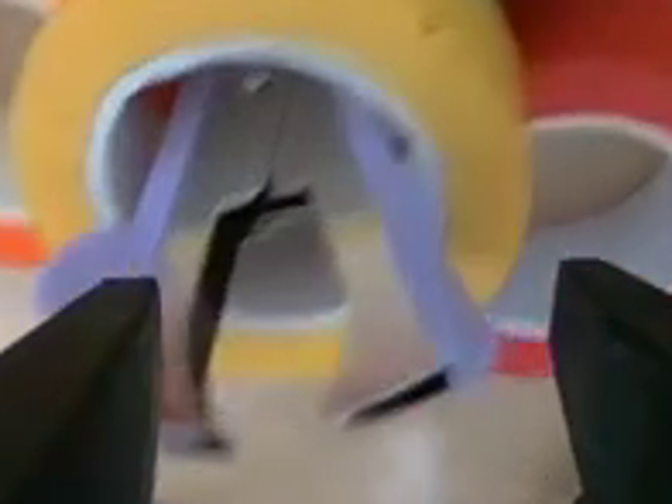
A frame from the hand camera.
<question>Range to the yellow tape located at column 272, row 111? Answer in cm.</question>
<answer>12.6</answer>
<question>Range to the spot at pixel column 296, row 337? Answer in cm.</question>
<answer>13.6</answer>
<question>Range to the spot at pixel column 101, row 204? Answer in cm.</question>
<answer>12.7</answer>
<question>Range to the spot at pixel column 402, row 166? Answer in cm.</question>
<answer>11.9</answer>
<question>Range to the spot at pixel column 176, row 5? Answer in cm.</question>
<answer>11.4</answer>
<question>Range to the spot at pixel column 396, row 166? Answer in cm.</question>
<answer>11.9</answer>
